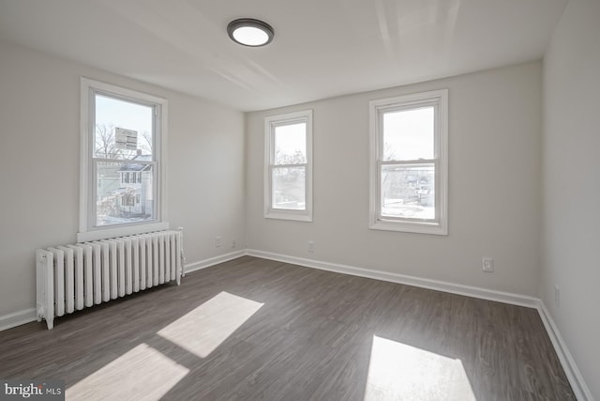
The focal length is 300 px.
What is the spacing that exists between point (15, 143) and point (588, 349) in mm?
4523

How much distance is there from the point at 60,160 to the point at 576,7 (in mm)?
4371

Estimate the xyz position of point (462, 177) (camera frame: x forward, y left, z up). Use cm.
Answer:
(343, -187, 27)

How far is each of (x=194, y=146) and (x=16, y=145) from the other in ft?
6.39

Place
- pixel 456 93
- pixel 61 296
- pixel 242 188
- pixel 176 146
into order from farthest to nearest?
pixel 242 188 → pixel 176 146 → pixel 456 93 → pixel 61 296

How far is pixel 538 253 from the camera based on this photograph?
3.06 meters

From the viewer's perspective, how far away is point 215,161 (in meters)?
4.66

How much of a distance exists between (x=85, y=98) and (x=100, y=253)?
1.62 m

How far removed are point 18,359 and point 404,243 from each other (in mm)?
3813

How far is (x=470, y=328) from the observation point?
8.60 feet

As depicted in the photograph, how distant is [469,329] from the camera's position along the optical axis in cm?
261

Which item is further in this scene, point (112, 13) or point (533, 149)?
point (533, 149)

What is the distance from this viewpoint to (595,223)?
1597 millimetres

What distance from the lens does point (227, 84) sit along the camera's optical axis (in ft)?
12.4

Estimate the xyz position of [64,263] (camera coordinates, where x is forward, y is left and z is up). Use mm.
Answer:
(2773, 2195, -585)

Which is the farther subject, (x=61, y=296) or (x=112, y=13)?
(x=61, y=296)

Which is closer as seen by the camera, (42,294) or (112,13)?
(112,13)

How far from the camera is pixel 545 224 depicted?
2861 millimetres

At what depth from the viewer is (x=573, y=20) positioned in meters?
1.98

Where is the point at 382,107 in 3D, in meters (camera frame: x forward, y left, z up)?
(3.96, -1.10, 1.24)

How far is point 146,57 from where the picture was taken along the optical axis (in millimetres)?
2959

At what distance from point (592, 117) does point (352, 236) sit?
2885 millimetres

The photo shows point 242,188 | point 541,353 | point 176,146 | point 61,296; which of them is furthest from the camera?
point 242,188
